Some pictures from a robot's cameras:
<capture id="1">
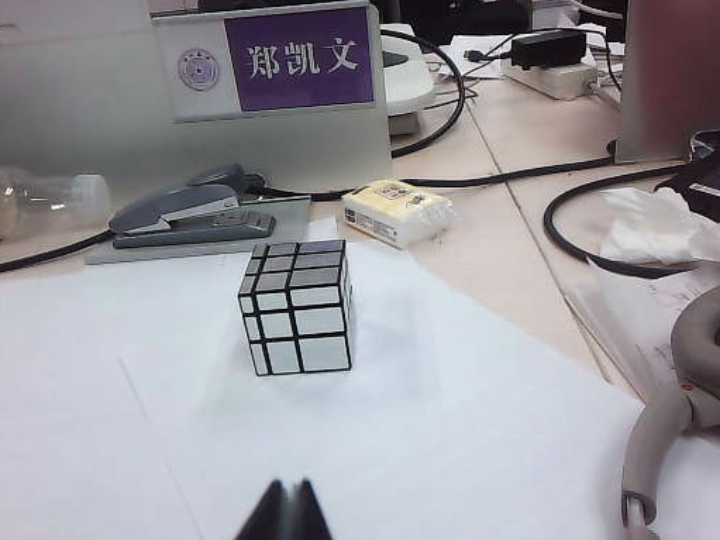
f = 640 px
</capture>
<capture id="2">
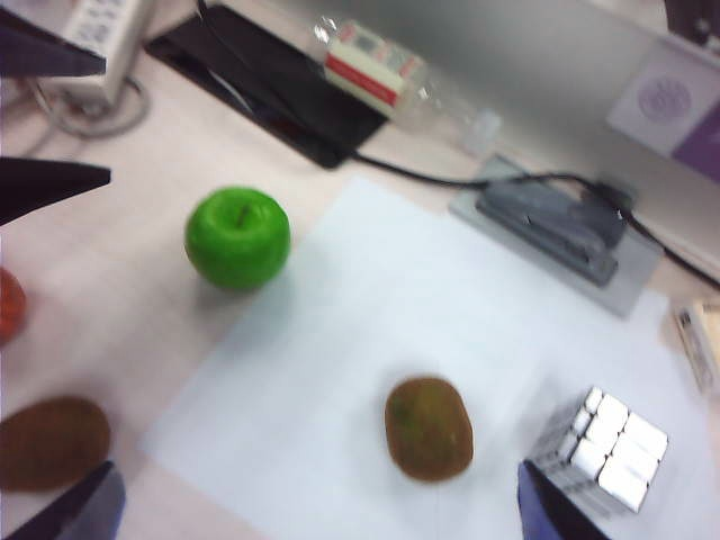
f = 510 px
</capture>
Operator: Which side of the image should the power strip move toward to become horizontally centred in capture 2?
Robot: right
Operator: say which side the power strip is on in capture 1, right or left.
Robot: right
